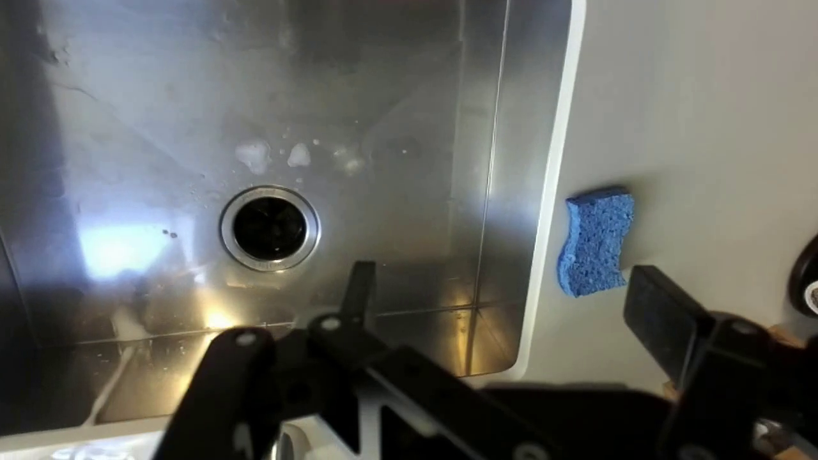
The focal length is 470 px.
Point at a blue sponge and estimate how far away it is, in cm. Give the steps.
Location: (598, 243)
Edge pixels: (588, 295), (601, 187)
Span in the image = sqrt((601 - 588)^2 + (295 - 187)^2) = 109 px
Real span ≈ 10.8 cm
Distance = focal length * real span / span in the image = 470 * 10.8 / 109 = 46.6 cm
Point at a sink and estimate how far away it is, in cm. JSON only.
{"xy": [383, 76], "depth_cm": 53.9}
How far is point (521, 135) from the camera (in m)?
0.53
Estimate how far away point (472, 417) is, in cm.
7.7
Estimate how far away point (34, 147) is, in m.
0.49
